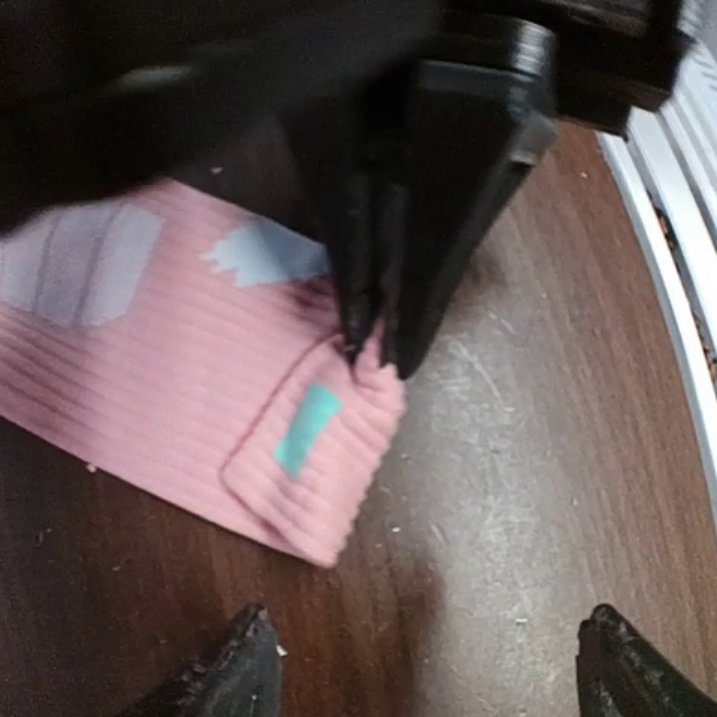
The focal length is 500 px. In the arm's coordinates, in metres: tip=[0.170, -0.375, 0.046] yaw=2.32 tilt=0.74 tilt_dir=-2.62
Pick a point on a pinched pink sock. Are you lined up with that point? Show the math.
Pinched pink sock: at (153, 329)
Going straight down, the gripper lands at: (400, 602)
Offset right in the image: about -0.075 m
Offset up in the image: about 0.074 m
Image right, in the arm's axes = (cos(yaw), sin(yaw)) = (cos(2.32), sin(2.32)) = (-0.681, 0.732)
Image up, in the arm's axes = (-sin(yaw), cos(yaw)) = (-0.732, -0.681)
Move = offset right * image right + offset up * image up = -0.075 * (-0.681, 0.732) + 0.074 * (-0.732, -0.681) = (-0.003, -0.105) m
Target = tip + move = (0.170, -0.375) + (-0.003, -0.105) = (0.167, -0.480) m
Length of the move = sqrt((-0.003)^2 + (-0.105)^2) = 0.105 m
Lined up (within 0.02 m)? 0.105 >= 0.02, so no
